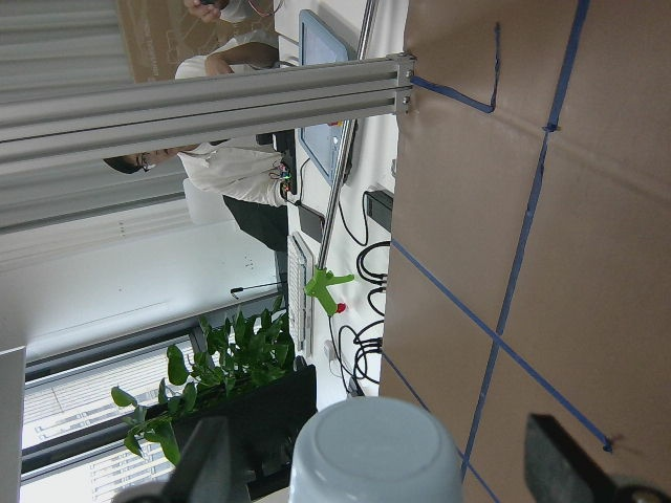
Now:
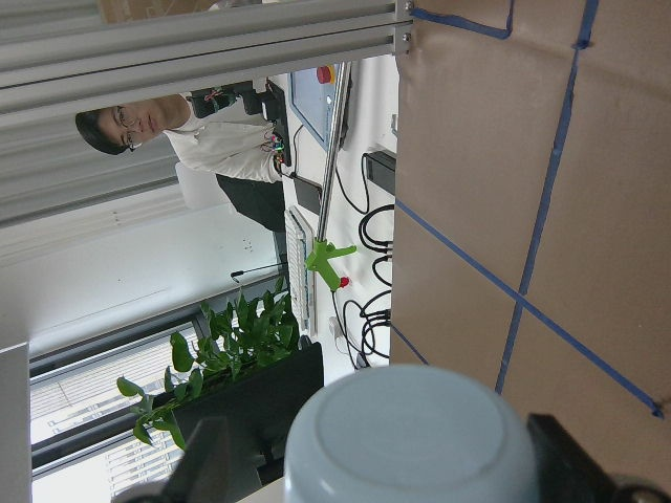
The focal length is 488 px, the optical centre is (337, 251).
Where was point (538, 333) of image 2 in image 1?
[511, 370]
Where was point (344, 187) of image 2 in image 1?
[345, 219]
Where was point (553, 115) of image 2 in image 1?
[527, 183]
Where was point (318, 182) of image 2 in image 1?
[321, 212]
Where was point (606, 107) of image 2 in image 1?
[570, 181]
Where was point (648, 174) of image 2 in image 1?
[602, 241]
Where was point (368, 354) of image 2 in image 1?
[360, 379]
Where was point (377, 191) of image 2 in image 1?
[376, 227]
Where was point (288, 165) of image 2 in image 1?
[294, 193]
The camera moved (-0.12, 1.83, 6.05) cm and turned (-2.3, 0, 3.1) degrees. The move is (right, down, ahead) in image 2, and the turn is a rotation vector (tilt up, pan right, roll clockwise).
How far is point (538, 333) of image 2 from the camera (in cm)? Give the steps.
Match in image 1: (511, 370)
Lens distortion: small
With the camera's turn undone = (511, 370) rotated by (2.3, 0, -3.1) degrees = (515, 340)
Shift in x = 515 - 538 = -23 px
Pixels from centre = 515 - 337 = 178 px
Depth = (focal length * move right - pixels from centre * move ahead) / shift = (488 * (-0.12) - 178 * 6.05) / (-23) = (-58.56 - 1076.9) / (-23) = -1135.46 / (-23) = 49.4 cm
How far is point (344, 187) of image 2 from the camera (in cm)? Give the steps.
Match in image 1: (345, 219)
Lens distortion: small
With the camera's turn undone = (345, 219) rotated by (2.3, 0, -3.1) degrees = (343, 199)
Shift in y = 199 - 187 = 12 px
Pixels from centre = 199 - 251 = -52 px
Depth = (focal length * move down - pixels from centre * move ahead) / shift = (488 * 1.83 - (-52) * 6.05) / 12 = (893.04 - (-314.6)) / 12 = 1207.64 / 12 = 100.6 cm
